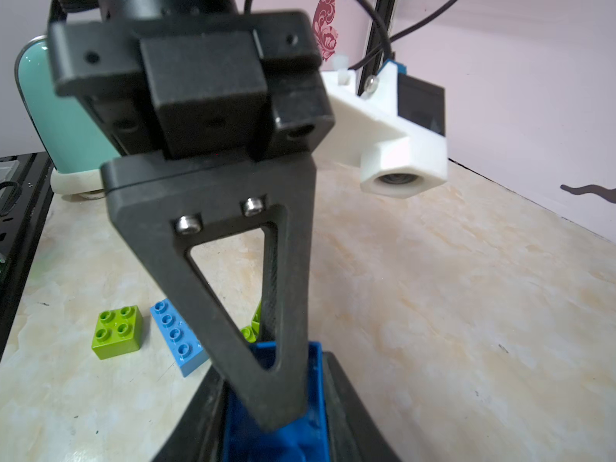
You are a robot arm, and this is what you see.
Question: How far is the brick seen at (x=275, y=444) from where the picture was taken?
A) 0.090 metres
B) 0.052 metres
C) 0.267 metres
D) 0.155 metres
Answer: A

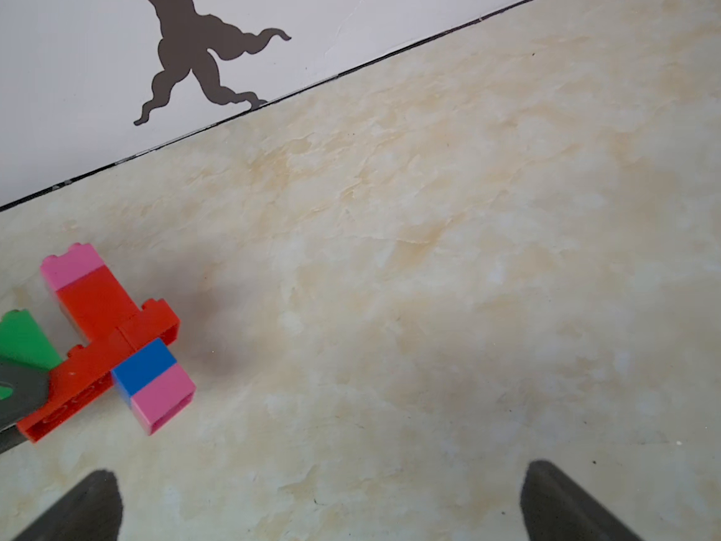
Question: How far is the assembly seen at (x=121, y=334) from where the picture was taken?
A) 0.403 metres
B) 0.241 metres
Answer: B

